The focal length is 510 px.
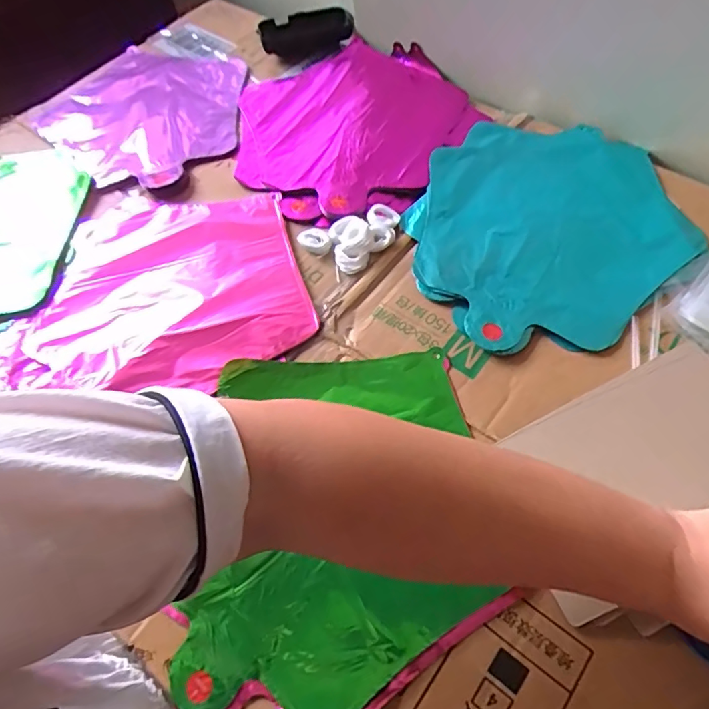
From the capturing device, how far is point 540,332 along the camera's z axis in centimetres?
39.5

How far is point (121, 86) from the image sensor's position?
642 millimetres

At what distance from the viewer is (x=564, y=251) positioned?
436 mm

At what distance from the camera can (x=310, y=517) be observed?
212 millimetres

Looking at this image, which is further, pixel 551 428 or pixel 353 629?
pixel 551 428

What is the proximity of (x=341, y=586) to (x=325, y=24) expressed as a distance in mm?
627

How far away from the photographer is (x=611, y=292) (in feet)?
1.348

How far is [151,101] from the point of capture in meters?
0.585

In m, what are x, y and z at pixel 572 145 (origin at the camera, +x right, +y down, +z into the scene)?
(0.218, -0.208, 0.509)

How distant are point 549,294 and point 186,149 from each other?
0.385 meters

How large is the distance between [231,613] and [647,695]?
24.3 centimetres

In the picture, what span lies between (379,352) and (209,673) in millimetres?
238

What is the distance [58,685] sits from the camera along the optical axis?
0.682 feet

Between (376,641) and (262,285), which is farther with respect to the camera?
(262,285)

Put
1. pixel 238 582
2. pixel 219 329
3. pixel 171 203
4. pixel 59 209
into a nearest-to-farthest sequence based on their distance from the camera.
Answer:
pixel 238 582
pixel 219 329
pixel 171 203
pixel 59 209

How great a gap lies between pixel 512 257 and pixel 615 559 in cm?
26.3

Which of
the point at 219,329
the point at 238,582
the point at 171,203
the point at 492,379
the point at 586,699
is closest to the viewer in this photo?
the point at 586,699

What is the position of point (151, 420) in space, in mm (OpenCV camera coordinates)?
(-78, 26, 197)

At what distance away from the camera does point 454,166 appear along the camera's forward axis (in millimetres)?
493

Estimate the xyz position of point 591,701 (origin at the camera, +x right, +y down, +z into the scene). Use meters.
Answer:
(0.131, 0.191, 0.282)

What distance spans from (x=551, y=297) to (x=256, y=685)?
34.0 centimetres

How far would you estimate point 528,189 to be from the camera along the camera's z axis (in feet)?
1.567

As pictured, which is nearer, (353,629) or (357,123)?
(353,629)
